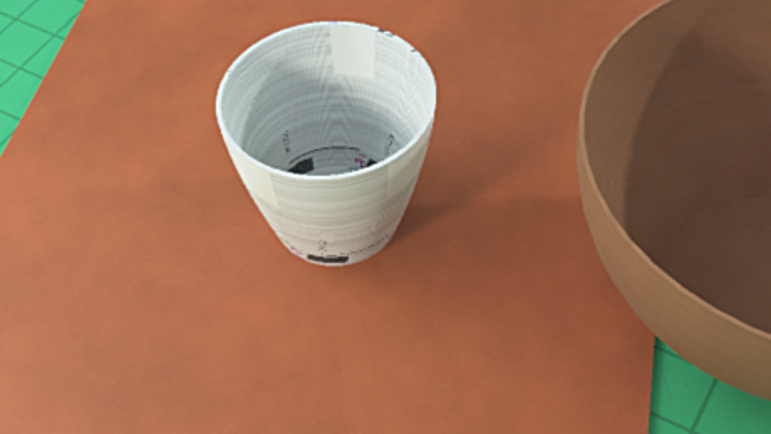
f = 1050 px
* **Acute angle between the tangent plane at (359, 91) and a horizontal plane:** 78 deg
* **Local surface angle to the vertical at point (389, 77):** 9 deg
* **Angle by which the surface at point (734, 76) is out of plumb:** 24 deg
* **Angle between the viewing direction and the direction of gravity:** 38 deg
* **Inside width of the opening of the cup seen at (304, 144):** 7.7 cm
